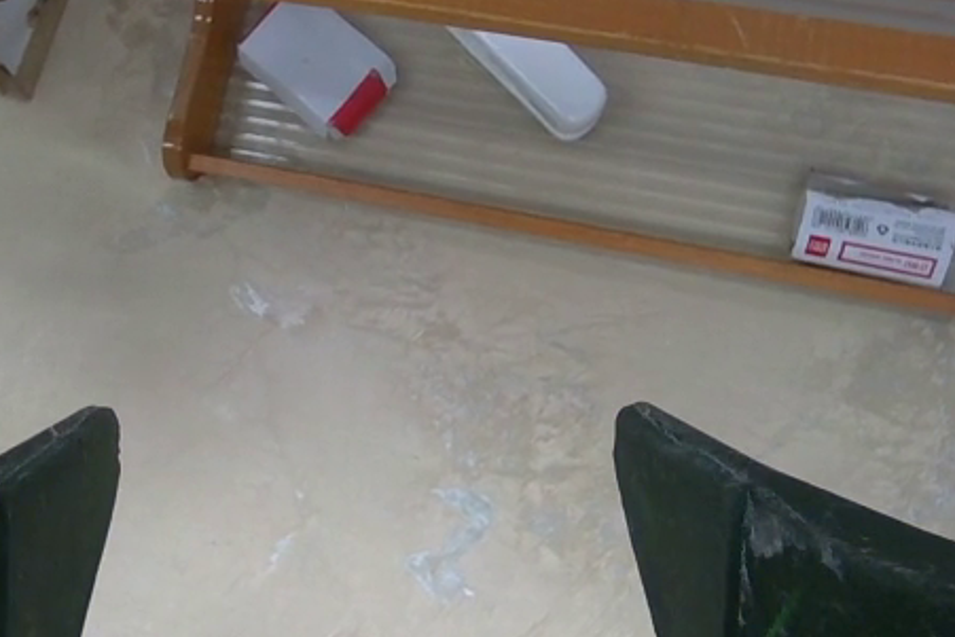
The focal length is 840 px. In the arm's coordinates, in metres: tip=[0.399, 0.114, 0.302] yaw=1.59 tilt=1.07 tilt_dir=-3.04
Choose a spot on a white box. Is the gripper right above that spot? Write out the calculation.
White box: pixel (318, 64)
Where the gripper would land: (453, 456)
Error right in the picture ≈ -0.066 m
Error up in the picture ≈ 0.205 m
Picture right, in the arm's axes = (cos(yaw), sin(yaw)) = (cos(1.59), sin(1.59)) = (-0.019, 1.000)
Picture up, in the arm's axes = (-sin(yaw), cos(yaw)) = (-1.000, -0.019)
Move = error right × picture right + error up × picture up = -0.066 × (-0.019, 1.000) + 0.205 × (-1.000, -0.019) = (-0.204, -0.070) m
Target = tip + move = (0.399, 0.114) + (-0.204, -0.070) = (0.195, 0.044) m
Length of the move = √((-0.204)² + (-0.070)²) = 0.216 m
Lined up (within 0.02 m)? 0.216 ≥ 0.02, so no
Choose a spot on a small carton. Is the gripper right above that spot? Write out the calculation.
Small carton: pixel (854, 225)
Where the gripper would land: (453, 456)
Error right in the picture ≈ 0.194 m
Error up in the picture ≈ 0.107 m
Picture right, in the arm's axes = (cos(yaw), sin(yaw)) = (cos(1.59), sin(1.59)) = (-0.019, 1.000)
Picture up, in the arm's axes = (-sin(yaw), cos(yaw)) = (-1.000, -0.019)
Move = error right × picture right + error up × picture up = 0.194 × (-0.019, 1.000) + 0.107 × (-1.000, -0.019) = (-0.111, 0.192) m
Target = tip + move = (0.399, 0.114) + (-0.111, 0.192) = (0.288, 0.306) m
Length of the move = √((-0.111)² + 0.192²) = 0.222 m
Lined up (within 0.02 m)? 0.222 ≥ 0.02, so no
